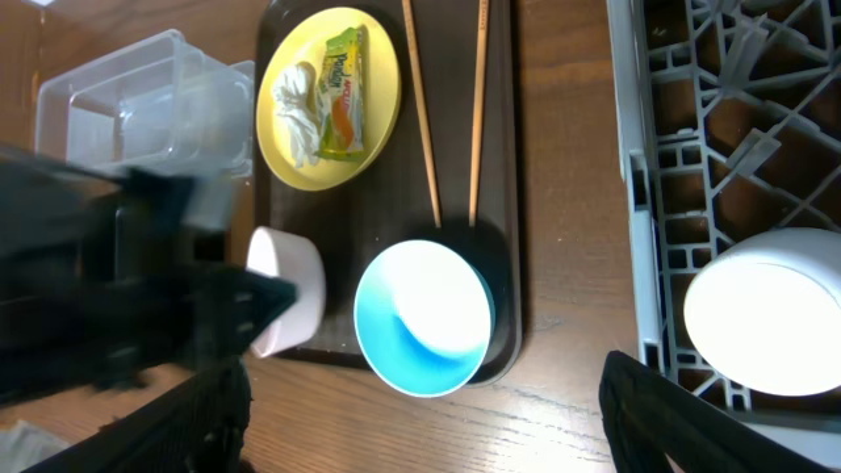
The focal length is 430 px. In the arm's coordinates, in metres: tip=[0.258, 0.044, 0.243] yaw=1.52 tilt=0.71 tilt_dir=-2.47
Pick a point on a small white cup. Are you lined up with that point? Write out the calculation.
Small white cup: pixel (284, 258)
Where the gripper would land if lowered vertically: (585, 307)
Offset right in the picture ≈ -0.240 m
Offset up in the picture ≈ 0.037 m
Picture right, in the arm's axes = (cos(yaw), sin(yaw)) = (cos(1.52), sin(1.52)) = (0.051, 0.999)
Picture up, in the arm's axes = (-sin(yaw), cos(yaw)) = (-0.999, 0.051)
Move = offset right × picture right + offset up × picture up = -0.240 × (0.051, 0.999) + 0.037 × (-0.999, 0.051) = (-0.049, -0.238) m
New position = tip + move = (0.258, 0.044) + (-0.049, -0.238) = (0.209, -0.194) m
Distance to move = √((-0.049)² + (-0.238)²) = 0.243 m
Lined up (within 0.02 m)? 0.243 ≥ 0.02, so no
